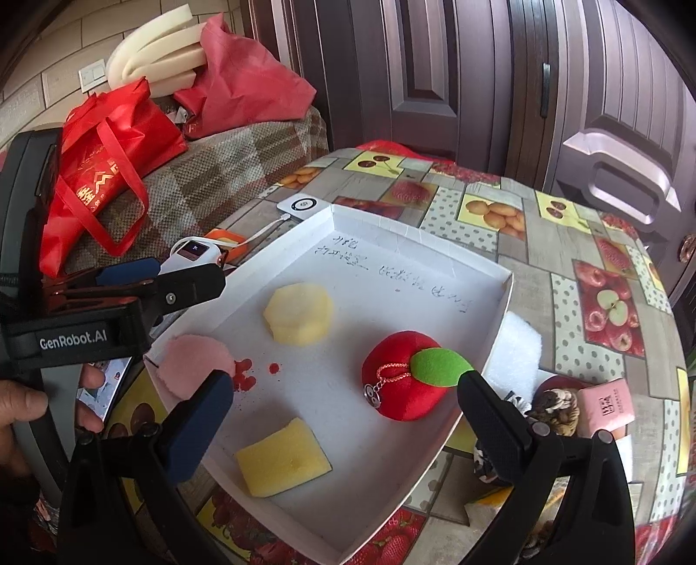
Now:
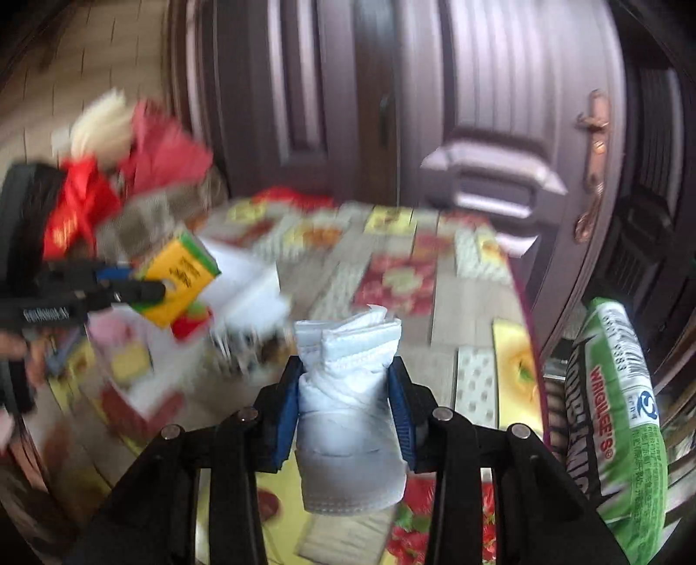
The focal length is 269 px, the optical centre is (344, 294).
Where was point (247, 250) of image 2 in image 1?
[412, 224]
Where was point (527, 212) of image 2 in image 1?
[648, 220]
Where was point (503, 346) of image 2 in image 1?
[682, 399]
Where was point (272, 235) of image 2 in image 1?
[436, 206]
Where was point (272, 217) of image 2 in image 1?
[417, 177]
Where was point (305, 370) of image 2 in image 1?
moved
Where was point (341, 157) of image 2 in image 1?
[473, 116]
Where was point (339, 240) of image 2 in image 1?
[527, 229]
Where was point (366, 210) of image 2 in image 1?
[528, 190]
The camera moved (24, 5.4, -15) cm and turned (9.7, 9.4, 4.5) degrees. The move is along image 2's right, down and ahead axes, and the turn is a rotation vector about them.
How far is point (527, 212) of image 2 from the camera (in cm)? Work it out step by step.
Same point in image 1: (648, 220)
Lens distortion: too large to triangulate
Estimated depth ≈ 71.5 cm
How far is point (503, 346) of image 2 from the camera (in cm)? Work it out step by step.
Same point in image 1: (682, 399)
Lens distortion: too large to triangulate
Estimated depth ≈ 29.5 cm
